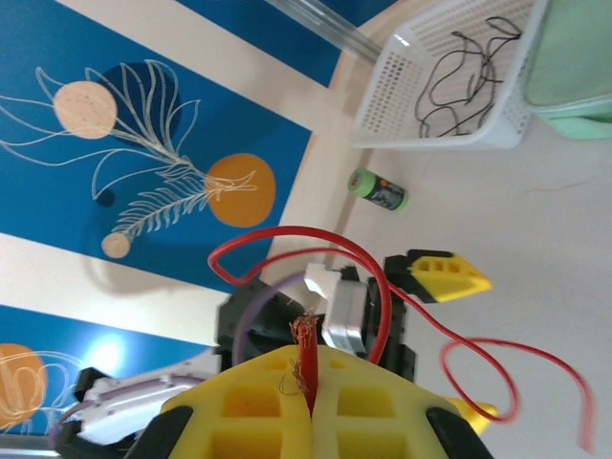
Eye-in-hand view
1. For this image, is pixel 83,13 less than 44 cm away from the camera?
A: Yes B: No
B
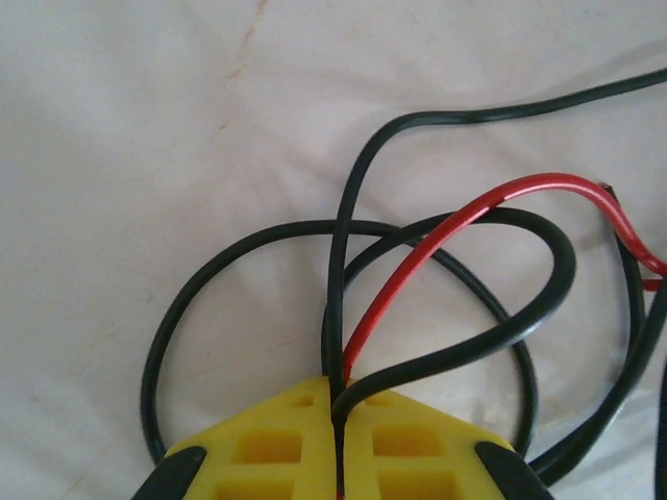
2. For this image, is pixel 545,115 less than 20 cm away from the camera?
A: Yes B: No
A
